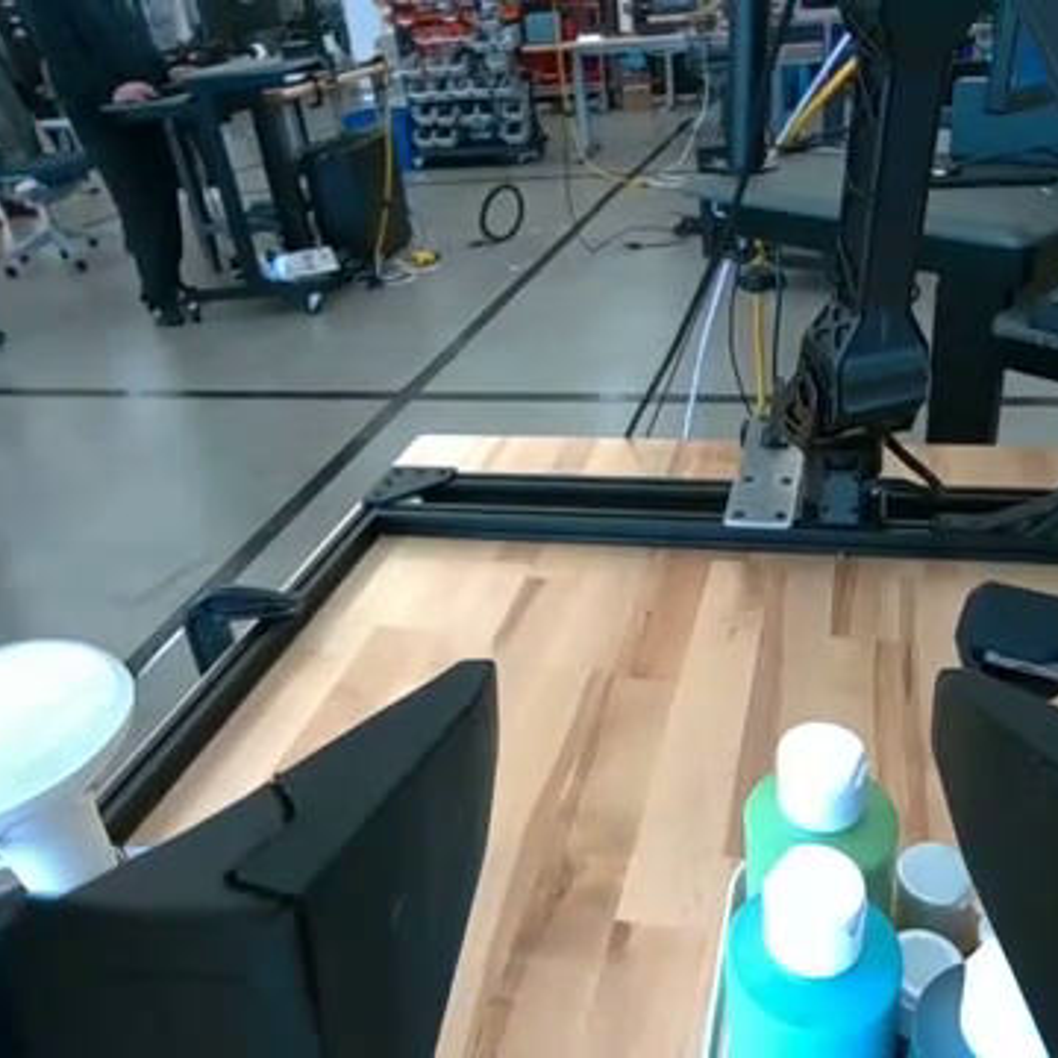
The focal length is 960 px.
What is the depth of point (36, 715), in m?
0.343
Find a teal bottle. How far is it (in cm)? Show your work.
Position in the image: (815, 959)
Endpoints: (727, 950), (897, 950)
Size in the image = 897 - 727 = 170 px
Actual size ~ 4.7 cm
Depth = focal length * actual size / size in the image = 960 * 4.7 / 170 = 26.5 cm
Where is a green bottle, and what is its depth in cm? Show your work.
Position in the image: (815, 803)
Endpoints: (744, 805), (897, 819)
Size in the image = sqrt((897 - 744)**2 + (819 - 805)**2) = 154 px
Actual size ~ 5.0 cm
Depth = focal length * actual size / size in the image = 960 * 5.0 / 154 = 31.2 cm
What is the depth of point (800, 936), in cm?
24.6
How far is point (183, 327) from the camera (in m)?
4.038
